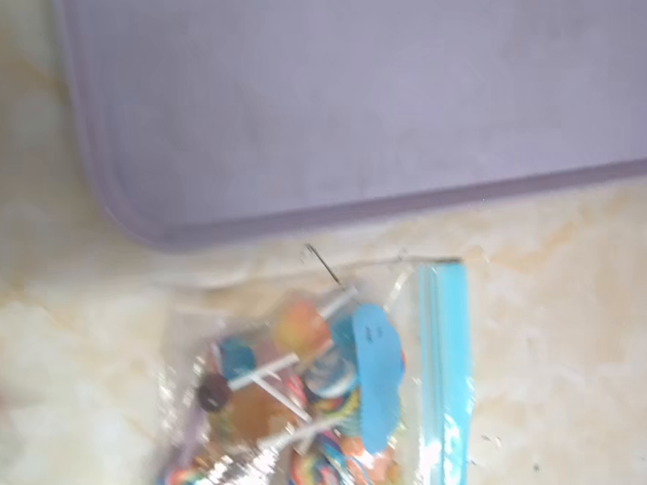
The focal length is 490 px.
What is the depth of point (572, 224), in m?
0.238
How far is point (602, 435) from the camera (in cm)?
25.1
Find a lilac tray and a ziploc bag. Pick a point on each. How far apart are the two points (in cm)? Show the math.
Lilac tray: pixel (345, 46), depth ≈ 20.8 cm
Ziploc bag: pixel (311, 462), depth ≈ 21.6 cm
Gap across the image ≈ 16.8 cm
Depth gap = 21.6 - 20.8 = 0.8 cm
Straight-line distance = √(gap across the image² + depth gap²) = √(16.8² + 0.8²) = 16.8 cm
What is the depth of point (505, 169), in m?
0.226
